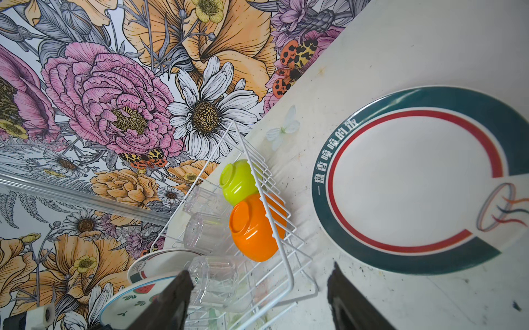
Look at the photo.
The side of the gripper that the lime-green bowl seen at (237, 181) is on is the left.
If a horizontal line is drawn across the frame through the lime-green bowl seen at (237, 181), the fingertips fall below it.
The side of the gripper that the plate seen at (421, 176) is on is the right.
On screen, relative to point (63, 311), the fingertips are higher.
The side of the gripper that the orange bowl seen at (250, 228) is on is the left.
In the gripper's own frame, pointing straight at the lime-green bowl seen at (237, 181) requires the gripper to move down.
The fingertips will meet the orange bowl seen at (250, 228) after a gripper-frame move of 1.0cm left, 11.3cm down and 16.1cm forward.
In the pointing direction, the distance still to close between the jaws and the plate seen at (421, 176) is 11.6cm.
